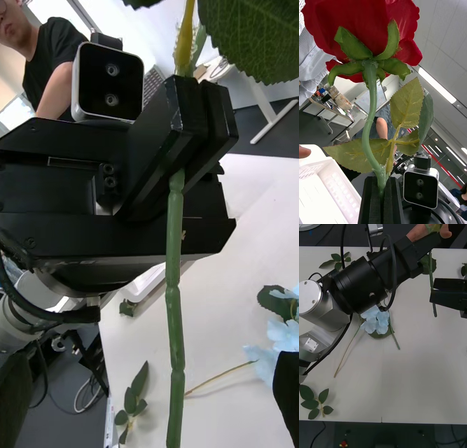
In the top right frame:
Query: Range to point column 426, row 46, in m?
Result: I'd say 2.985 m.
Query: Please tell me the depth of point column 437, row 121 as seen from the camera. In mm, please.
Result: The depth is 5477 mm.
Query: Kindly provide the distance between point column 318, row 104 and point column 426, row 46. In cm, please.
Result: approx 253.8 cm
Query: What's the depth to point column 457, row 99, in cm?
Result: It's 343.9 cm away.
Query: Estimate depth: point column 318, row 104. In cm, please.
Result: The depth is 182.5 cm.
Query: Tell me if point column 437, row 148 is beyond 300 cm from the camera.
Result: Yes.
